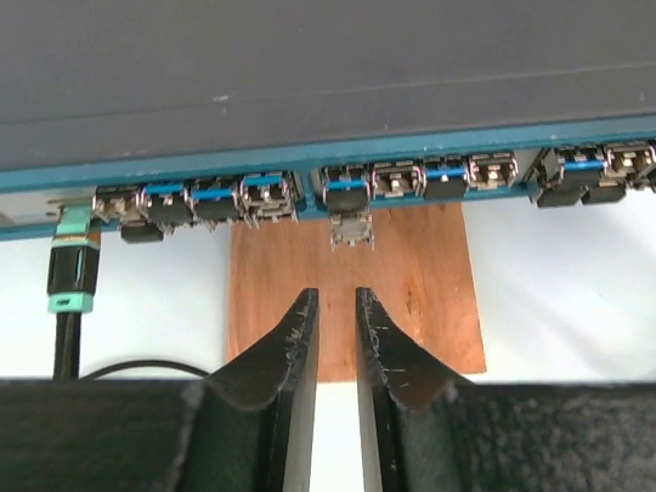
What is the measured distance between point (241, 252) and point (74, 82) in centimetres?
30.5

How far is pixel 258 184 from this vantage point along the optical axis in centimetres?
13.5

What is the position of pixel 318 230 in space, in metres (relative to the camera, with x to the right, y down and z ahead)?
(-0.008, -0.015, 0.440)

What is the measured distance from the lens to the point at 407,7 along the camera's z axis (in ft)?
0.469

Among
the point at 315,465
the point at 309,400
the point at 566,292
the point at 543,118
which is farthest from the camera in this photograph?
the point at 566,292

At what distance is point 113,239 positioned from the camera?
46.4cm

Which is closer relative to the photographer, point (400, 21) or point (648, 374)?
point (400, 21)

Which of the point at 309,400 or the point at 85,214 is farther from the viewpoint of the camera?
the point at 85,214

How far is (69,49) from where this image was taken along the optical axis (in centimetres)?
14.6

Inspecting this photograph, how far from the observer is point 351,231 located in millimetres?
145

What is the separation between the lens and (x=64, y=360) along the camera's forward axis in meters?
0.142

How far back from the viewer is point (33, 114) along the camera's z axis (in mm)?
139

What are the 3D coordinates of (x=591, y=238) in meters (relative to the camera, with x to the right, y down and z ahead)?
(0.246, -0.007, 0.434)

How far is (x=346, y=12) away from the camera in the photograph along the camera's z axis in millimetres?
144

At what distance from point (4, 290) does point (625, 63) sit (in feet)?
1.688

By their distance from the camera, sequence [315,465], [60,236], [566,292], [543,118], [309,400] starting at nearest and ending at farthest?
[309,400], [543,118], [60,236], [315,465], [566,292]

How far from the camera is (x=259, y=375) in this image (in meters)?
0.081

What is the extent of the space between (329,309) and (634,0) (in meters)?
0.319

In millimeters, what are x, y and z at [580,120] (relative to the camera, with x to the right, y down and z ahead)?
(69, -34, 127)

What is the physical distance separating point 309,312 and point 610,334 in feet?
1.260

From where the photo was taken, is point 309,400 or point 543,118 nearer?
point 309,400

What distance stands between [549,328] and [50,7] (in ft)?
1.345

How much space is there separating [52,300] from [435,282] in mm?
326
